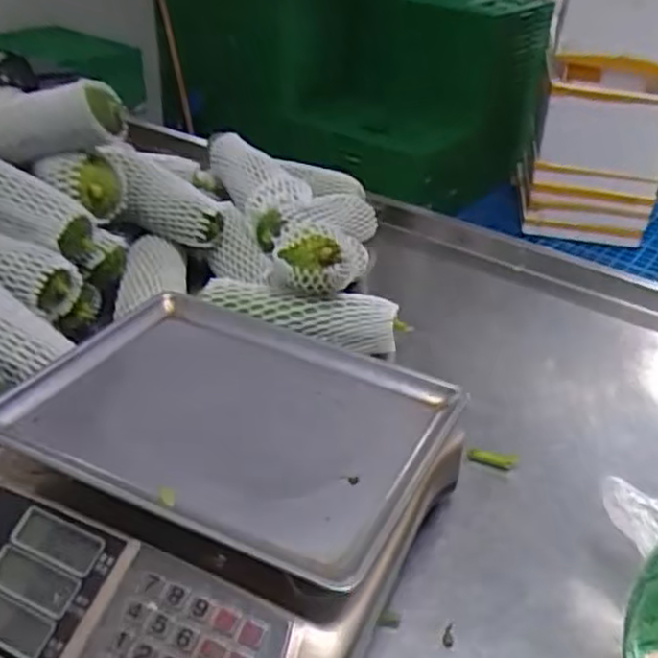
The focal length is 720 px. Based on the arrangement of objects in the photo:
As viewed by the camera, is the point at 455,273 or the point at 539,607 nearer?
the point at 539,607

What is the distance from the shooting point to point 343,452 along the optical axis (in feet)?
1.92

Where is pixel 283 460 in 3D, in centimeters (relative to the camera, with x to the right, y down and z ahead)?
(-3.4, 10.4, 57.8)

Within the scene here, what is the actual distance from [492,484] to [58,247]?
1.717 feet

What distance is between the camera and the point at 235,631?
492mm

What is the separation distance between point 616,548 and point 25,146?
78.6cm

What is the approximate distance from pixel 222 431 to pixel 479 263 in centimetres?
60.3

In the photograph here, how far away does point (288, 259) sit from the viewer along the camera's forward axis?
0.82m

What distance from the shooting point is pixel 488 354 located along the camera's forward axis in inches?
34.34

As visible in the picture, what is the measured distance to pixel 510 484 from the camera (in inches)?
28.26

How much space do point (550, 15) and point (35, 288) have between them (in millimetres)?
2175

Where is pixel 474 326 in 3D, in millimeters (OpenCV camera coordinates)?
(190, -3, 924)

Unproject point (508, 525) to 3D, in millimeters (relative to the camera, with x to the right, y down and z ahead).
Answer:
(171, 186, 673)

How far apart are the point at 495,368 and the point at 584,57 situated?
159.6 cm

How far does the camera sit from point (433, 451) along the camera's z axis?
2.006ft

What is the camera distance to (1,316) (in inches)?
29.48

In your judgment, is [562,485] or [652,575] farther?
[562,485]

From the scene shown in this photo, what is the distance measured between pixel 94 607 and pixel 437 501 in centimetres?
30.6

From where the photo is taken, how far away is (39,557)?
552mm

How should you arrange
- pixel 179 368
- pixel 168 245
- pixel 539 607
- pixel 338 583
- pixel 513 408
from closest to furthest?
1. pixel 338 583
2. pixel 539 607
3. pixel 179 368
4. pixel 513 408
5. pixel 168 245

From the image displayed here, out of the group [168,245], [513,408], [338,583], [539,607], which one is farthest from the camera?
[168,245]

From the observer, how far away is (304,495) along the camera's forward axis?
0.55 metres

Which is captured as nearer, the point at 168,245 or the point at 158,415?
the point at 158,415
